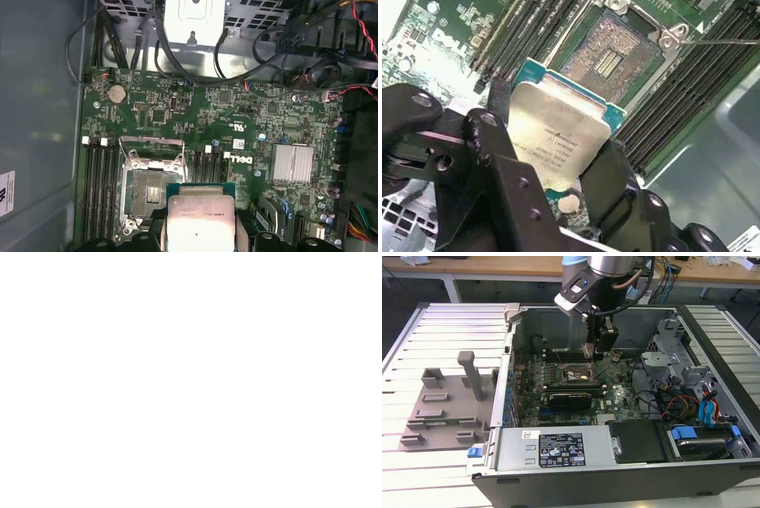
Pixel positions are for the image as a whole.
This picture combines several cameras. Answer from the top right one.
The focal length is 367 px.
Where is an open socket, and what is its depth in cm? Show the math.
Location: (609, 54)
Endpoints: (577, 11), (656, 78)
Size in the image = sqrt((656 - 577)**2 + (78 - 11)**2) = 104 px
Real size ~ 7.6 cm
Distance from the camera = focal length * real size / size in the image = 367 * 7.6 / 104 = 26.8 cm
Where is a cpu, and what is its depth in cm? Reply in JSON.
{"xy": [558, 134], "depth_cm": 14.3}
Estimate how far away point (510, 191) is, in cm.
8.0
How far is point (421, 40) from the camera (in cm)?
25.6
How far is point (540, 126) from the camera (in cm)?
14.2
